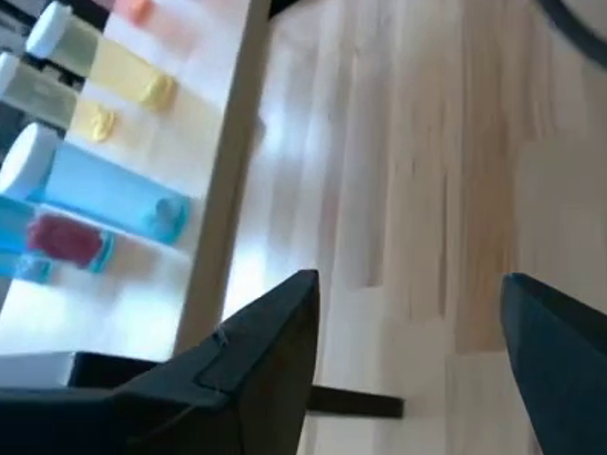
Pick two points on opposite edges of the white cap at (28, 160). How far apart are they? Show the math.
Actual size ~ 2.5 cm
Edges: (11, 196), (45, 127)
Apparent size = sqrt((45 - 11)**2 + (196 - 127)**2) = 77 px
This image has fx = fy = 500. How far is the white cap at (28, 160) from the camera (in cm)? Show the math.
Depth = focal length * actual size / apparent size = 500 * 2.5 / 77 = 16.2 cm
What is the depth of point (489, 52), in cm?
32.4
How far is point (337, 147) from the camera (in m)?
0.383
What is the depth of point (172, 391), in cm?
5.7
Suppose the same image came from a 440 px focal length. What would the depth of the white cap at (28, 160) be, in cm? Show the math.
Depth = focal length * actual size / apparent size = 440 * 2.5 / 77 = 14.3 cm
